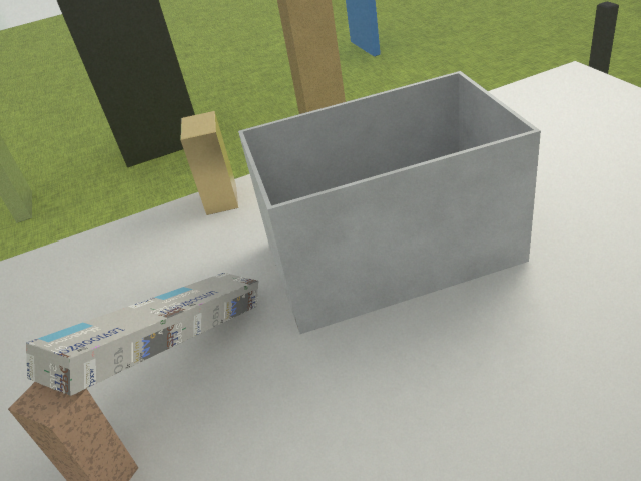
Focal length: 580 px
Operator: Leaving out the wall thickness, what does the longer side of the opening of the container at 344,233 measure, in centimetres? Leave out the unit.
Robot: 22.4
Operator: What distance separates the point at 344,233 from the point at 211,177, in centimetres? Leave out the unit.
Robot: 25.6
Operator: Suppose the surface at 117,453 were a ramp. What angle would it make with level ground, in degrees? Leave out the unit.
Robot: 90
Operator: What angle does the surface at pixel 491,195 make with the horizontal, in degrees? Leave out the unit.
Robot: 90
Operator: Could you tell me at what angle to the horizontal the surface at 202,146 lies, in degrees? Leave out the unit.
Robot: 90
